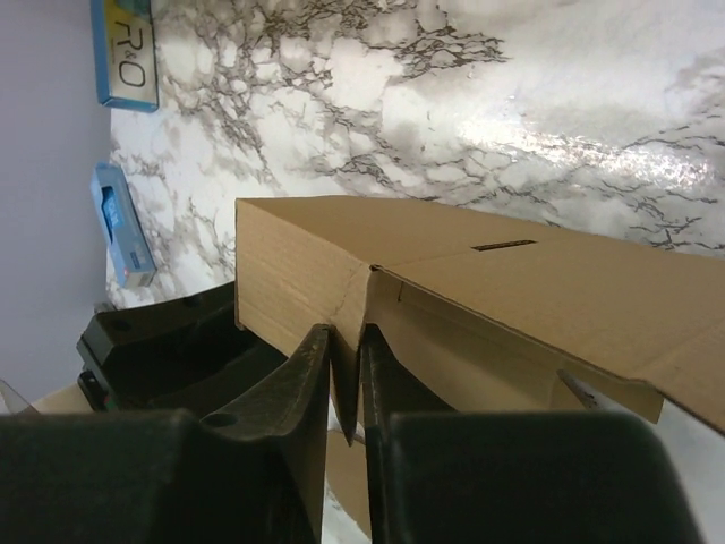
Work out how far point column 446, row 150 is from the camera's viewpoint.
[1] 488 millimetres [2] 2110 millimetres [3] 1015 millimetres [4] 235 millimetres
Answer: 4
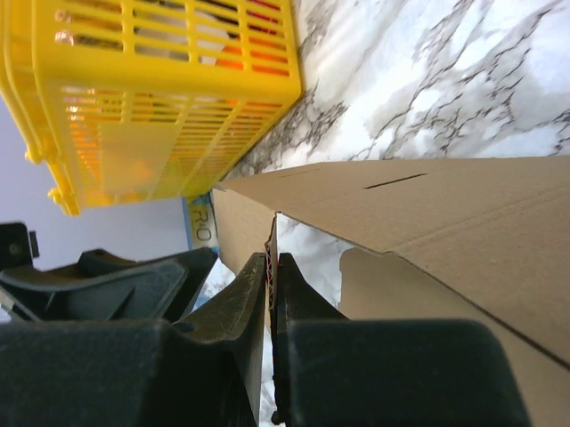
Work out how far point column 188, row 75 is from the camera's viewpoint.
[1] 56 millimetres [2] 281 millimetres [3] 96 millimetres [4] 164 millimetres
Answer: 2
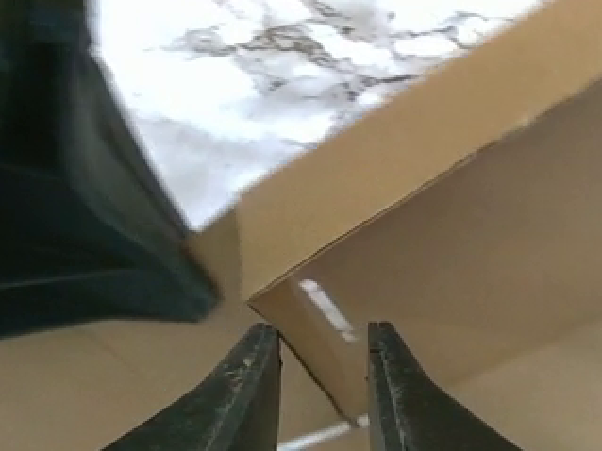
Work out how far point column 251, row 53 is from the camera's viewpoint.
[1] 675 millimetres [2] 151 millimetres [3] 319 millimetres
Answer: 3
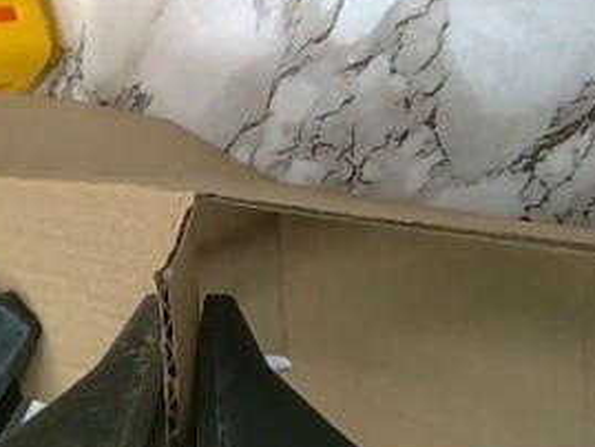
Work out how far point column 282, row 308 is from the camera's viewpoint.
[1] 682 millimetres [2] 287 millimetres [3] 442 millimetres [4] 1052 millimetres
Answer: 2
